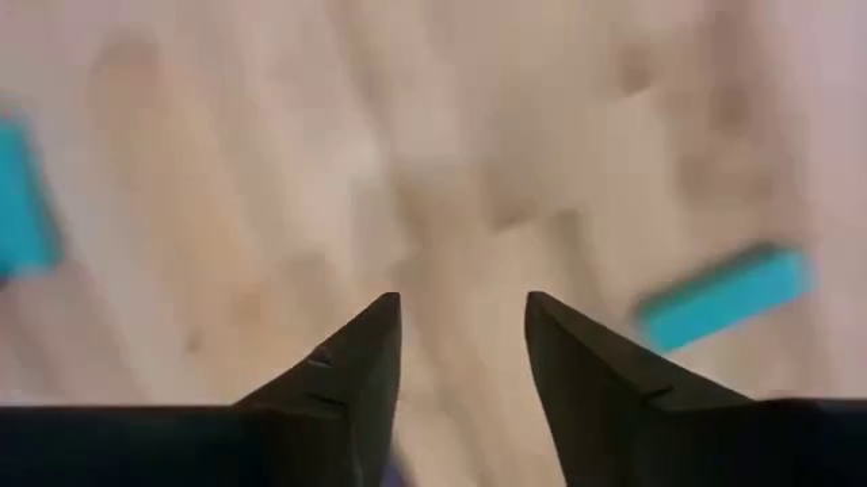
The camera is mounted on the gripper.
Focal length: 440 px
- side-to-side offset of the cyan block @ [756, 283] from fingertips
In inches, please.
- Roughly 5.7 inches right.
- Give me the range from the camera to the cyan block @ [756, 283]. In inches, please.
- 8.2 inches or so.
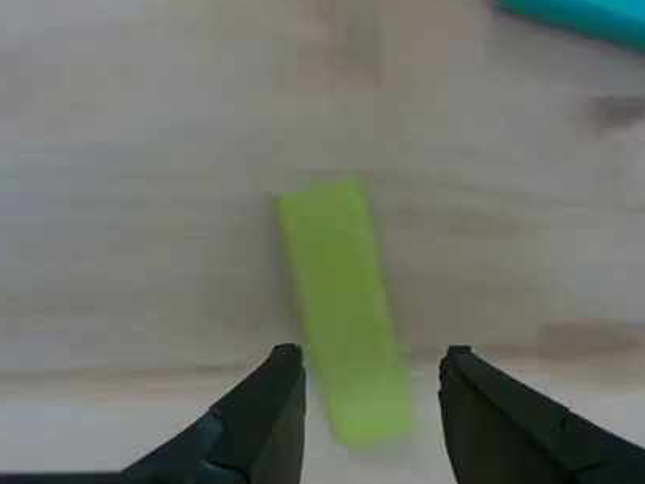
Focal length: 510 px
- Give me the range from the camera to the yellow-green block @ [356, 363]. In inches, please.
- 5.8 inches or so.
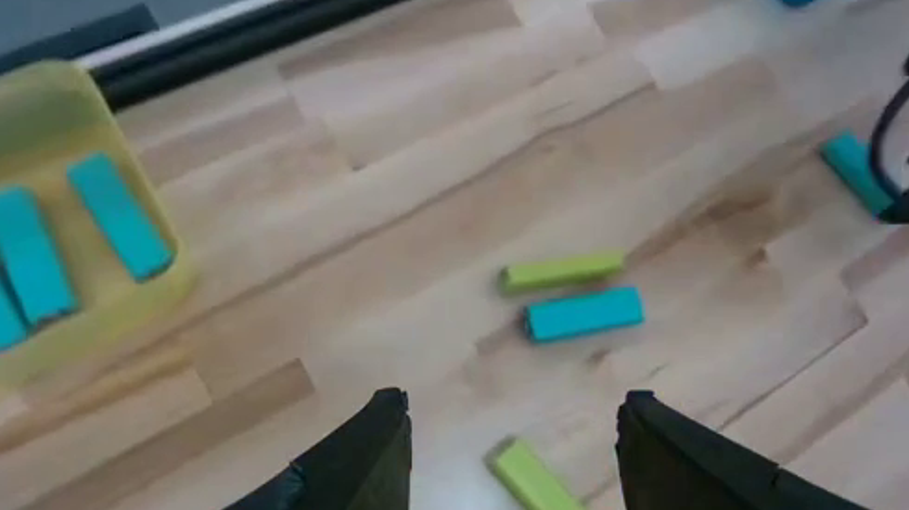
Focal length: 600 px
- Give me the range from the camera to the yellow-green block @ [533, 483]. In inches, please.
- 13.8 inches or so.
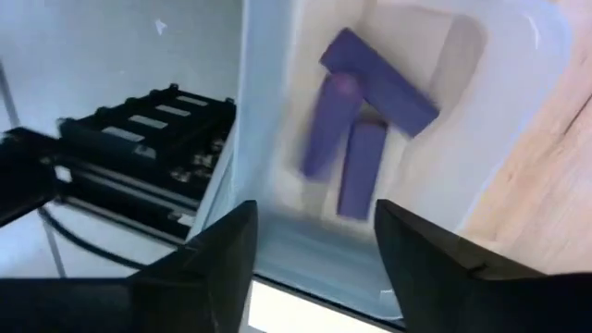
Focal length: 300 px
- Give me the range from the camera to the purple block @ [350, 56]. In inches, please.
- 7.0 inches or so.
